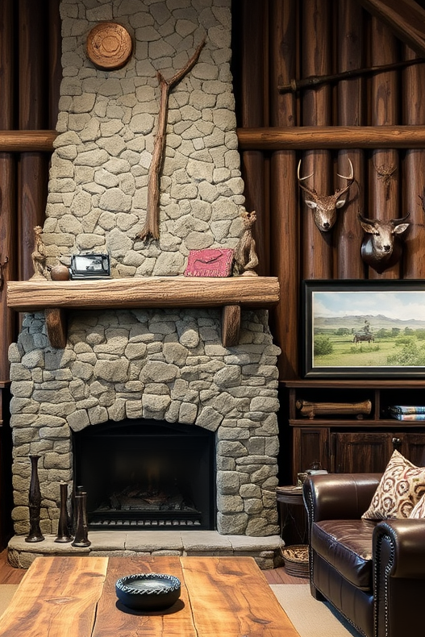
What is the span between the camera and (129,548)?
5037 millimetres

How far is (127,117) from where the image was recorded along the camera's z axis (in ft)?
18.7

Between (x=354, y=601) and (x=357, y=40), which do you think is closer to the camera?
(x=354, y=601)

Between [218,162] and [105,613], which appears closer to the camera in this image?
[105,613]

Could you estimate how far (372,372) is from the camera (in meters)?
6.03

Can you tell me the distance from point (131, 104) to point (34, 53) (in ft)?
3.46

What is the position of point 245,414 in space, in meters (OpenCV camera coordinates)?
(0.25, 0.75, 5.51)

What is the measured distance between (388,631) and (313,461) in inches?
87.1

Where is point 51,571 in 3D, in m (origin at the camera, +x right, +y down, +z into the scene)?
(-0.75, 1.18, 3.16)

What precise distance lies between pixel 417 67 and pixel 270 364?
2865 mm

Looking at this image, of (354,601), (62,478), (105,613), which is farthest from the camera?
(62,478)

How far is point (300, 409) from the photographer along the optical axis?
18.8 ft

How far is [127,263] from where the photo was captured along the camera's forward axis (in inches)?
218

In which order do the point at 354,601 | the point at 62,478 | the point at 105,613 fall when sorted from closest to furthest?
the point at 105,613, the point at 354,601, the point at 62,478

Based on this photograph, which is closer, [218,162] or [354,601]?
[354,601]

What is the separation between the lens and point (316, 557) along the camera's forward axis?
14.7ft

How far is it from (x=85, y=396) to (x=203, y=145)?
7.23 ft

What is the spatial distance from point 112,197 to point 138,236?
1.25ft

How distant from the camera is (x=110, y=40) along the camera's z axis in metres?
5.74

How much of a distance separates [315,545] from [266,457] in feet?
3.76

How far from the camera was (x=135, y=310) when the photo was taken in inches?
218

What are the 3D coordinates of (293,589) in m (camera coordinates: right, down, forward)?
(0.54, 1.82, 4.68)

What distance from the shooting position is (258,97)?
616 cm
